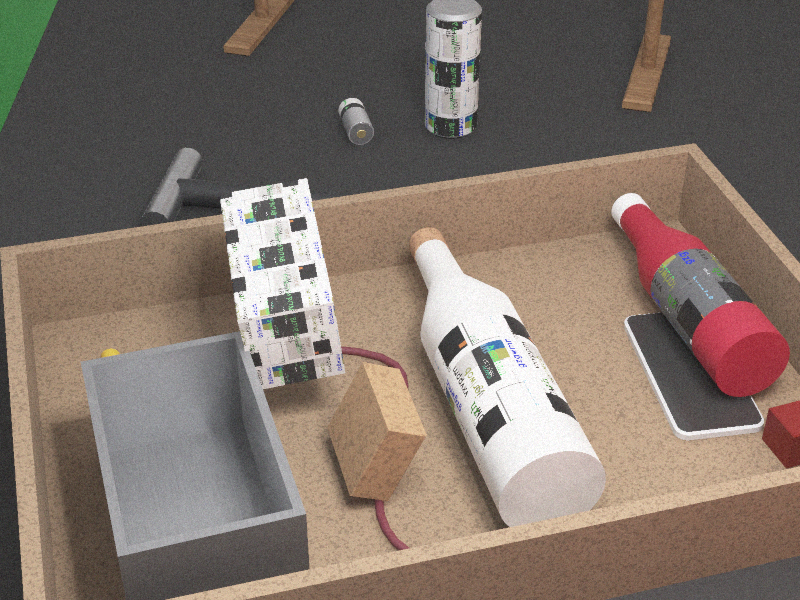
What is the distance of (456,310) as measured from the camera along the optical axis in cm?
99.1

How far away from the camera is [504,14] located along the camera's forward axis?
155.5cm

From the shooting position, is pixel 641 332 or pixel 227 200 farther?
pixel 641 332

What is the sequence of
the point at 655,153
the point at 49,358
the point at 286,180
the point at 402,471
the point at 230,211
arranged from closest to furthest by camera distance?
the point at 402,471
the point at 230,211
the point at 49,358
the point at 655,153
the point at 286,180

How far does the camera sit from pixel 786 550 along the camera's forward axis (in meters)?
0.893

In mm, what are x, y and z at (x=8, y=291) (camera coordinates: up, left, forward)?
(6, 297, 1009)

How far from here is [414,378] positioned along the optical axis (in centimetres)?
104.0

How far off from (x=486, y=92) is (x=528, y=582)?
0.694m

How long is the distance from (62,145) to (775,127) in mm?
716

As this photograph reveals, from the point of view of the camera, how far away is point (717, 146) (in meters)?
1.321

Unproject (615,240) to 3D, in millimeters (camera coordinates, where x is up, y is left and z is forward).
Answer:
(53, -192, 1188)

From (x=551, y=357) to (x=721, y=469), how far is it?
167 mm

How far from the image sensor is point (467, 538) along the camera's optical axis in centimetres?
81.3

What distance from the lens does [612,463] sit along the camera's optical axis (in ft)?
3.168

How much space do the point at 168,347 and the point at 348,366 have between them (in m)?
0.169

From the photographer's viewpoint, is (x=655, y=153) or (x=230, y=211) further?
(x=655, y=153)

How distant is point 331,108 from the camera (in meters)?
1.381
